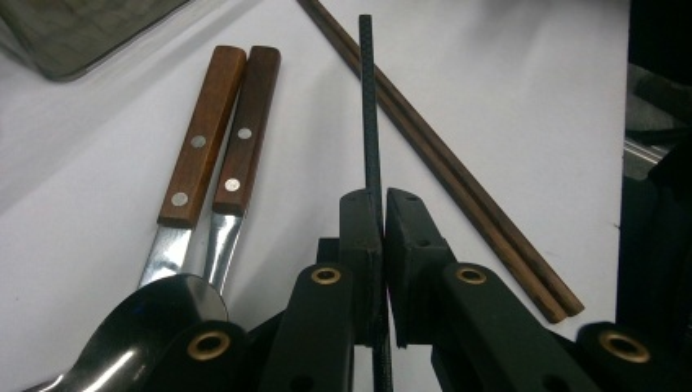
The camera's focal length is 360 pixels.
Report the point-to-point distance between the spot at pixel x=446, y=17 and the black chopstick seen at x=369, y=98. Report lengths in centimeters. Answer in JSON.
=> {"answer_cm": 16.2}
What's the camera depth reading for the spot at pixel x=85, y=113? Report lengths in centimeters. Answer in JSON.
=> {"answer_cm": 16.0}
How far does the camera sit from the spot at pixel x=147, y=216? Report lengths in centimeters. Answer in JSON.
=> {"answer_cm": 14.1}
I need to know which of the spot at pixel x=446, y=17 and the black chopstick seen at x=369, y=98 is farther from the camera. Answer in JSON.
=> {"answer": "spot at pixel x=446, y=17"}
